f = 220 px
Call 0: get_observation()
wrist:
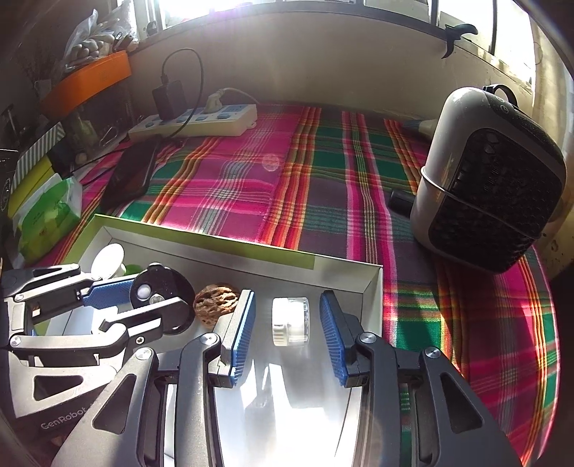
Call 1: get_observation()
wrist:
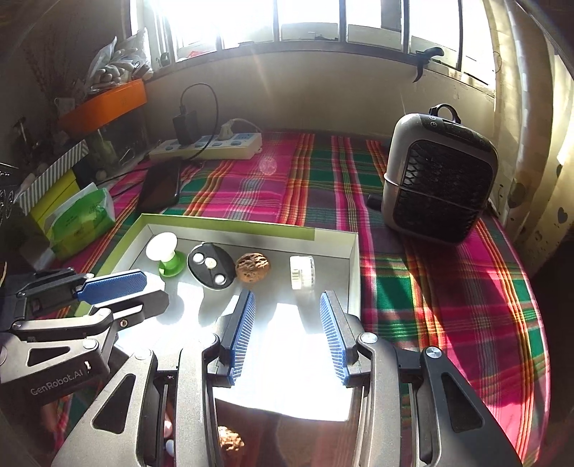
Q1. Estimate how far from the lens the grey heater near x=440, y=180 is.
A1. 0.164m

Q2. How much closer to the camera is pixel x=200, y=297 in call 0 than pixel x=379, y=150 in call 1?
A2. 0.275m

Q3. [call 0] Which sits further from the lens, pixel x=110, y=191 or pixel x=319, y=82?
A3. pixel x=319, y=82

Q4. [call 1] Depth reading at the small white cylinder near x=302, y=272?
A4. 0.174m

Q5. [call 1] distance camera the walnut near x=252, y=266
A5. 0.181m

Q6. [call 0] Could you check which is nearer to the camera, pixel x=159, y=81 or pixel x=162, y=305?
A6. pixel x=162, y=305

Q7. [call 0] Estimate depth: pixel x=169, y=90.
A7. 0.264m

